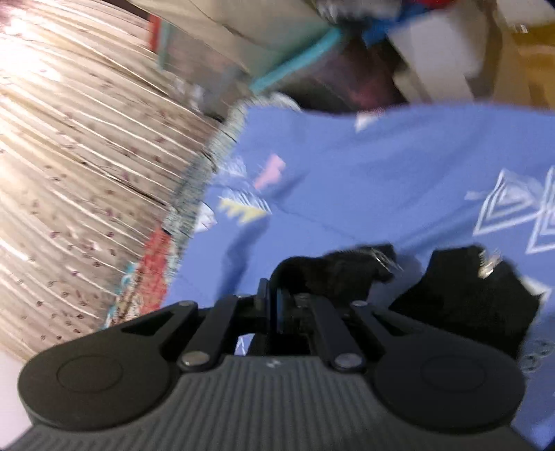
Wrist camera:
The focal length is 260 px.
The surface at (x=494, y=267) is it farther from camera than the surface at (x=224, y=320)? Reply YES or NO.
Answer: YES
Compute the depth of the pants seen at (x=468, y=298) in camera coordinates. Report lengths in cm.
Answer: approximately 14.3 cm
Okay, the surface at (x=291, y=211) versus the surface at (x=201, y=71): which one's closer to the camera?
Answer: the surface at (x=291, y=211)
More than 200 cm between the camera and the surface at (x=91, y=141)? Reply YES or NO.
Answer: NO
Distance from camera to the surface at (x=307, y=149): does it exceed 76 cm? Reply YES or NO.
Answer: NO
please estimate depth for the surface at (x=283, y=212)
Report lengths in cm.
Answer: approximately 43.8 cm
